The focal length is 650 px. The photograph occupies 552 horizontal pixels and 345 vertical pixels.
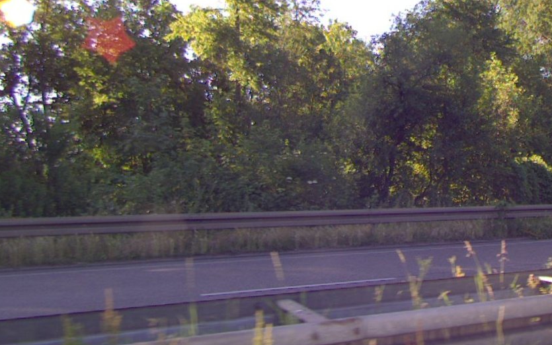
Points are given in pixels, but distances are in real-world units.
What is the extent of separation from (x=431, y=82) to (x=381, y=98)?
1.54 metres

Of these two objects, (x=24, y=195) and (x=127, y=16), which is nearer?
(x=24, y=195)

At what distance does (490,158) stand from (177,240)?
11.6 metres

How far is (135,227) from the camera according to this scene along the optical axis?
507 inches

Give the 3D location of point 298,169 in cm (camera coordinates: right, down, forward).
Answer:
(64, -7, 1740)

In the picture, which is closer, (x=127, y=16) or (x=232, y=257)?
(x=232, y=257)

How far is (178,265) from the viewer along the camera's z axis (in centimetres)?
1100

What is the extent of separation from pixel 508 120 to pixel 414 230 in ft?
26.0

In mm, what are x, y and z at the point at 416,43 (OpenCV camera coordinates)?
(3938, -3458, 17826)

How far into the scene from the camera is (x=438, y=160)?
19912 mm

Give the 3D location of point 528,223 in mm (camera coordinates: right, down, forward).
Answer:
(6390, 1264, 15777)

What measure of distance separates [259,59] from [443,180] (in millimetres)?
17870

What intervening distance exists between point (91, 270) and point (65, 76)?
148 ft

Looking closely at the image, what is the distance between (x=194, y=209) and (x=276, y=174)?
2411mm

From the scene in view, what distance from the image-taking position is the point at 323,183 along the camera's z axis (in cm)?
1799

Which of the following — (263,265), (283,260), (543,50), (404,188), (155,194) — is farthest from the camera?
(543,50)

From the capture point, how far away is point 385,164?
19.7 m

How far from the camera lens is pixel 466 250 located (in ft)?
39.9

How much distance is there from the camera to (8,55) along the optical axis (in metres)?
55.8

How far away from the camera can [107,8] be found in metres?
43.9

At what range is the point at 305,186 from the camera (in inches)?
667

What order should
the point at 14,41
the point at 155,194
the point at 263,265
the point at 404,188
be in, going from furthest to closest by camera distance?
the point at 14,41 → the point at 404,188 → the point at 155,194 → the point at 263,265
